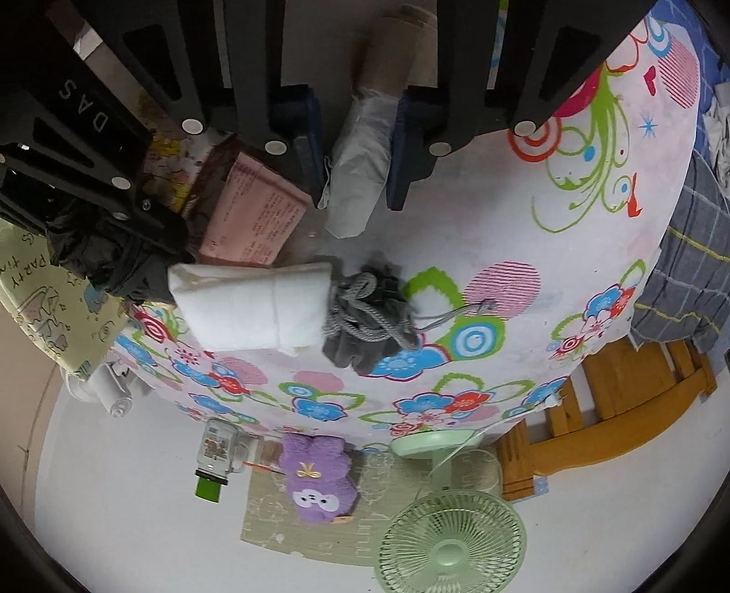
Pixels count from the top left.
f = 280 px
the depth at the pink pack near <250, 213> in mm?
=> about 121 mm
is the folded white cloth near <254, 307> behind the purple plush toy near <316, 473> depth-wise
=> nope
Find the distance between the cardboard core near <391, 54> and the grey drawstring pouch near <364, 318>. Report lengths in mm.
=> about 118 mm
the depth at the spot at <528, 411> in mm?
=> about 335 mm
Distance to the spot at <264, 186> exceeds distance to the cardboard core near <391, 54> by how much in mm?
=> about 39 mm
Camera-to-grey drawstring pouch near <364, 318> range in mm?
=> about 140 mm
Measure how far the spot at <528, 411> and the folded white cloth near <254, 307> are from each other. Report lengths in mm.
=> about 411 mm
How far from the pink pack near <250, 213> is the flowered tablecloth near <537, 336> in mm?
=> about 234 mm
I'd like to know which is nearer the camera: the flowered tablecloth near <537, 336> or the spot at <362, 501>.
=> the flowered tablecloth near <537, 336>
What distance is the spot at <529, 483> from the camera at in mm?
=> about 378 mm
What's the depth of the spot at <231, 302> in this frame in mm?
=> about 139 mm
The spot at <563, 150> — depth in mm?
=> about 102 mm
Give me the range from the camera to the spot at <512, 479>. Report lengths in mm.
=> about 398 mm
